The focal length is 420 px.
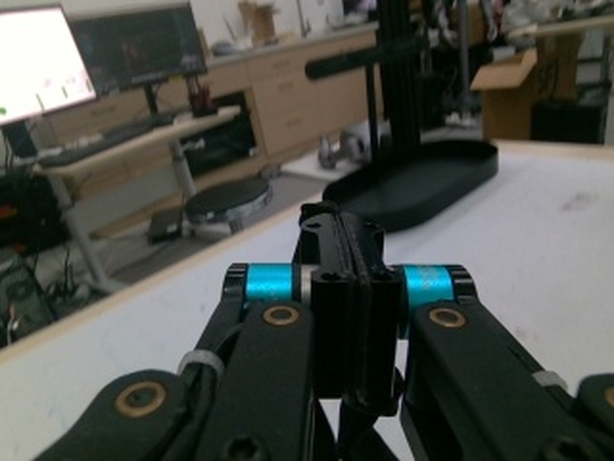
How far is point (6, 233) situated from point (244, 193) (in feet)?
5.76

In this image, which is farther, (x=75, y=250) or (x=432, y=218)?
(x=75, y=250)

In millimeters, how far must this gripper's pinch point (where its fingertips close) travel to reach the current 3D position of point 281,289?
28

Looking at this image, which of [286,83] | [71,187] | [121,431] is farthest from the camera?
[286,83]

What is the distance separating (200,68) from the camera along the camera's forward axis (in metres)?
1.95

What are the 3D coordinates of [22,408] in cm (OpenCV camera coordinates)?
(-23.3, 14.5, 33.3)

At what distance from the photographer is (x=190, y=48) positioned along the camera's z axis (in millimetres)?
1905

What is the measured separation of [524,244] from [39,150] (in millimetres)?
1787

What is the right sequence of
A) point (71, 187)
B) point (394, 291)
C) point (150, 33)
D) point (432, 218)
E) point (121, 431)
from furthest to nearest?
point (71, 187)
point (150, 33)
point (432, 218)
point (394, 291)
point (121, 431)

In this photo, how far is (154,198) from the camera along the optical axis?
203.7 cm

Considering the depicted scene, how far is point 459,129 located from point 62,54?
2688mm

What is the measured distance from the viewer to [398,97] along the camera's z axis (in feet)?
5.07

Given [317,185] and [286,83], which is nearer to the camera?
[317,185]

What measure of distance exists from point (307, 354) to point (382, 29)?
5.193ft

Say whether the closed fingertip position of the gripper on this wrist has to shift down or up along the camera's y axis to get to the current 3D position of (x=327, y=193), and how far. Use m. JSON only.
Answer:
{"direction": "up", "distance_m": 0.058}

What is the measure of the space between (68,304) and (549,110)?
2378 millimetres

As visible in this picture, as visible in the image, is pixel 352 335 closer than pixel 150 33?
Yes

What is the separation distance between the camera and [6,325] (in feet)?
4.62

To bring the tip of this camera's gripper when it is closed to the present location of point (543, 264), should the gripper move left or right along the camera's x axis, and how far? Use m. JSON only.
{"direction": "right", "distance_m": 0.205}

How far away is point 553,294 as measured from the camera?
33.8 centimetres

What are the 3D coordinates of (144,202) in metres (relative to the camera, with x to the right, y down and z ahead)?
(-0.790, -0.135, 2.008)

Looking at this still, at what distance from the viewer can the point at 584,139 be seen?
195.0 centimetres

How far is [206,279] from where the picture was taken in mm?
470

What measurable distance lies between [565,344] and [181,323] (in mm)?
320

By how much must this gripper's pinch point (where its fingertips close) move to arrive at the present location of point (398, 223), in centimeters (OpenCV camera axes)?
(9.6, -1.5, 36.3)

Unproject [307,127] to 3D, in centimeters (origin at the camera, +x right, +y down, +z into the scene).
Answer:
(0.5, -80.9, 329.2)

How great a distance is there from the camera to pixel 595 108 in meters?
1.87
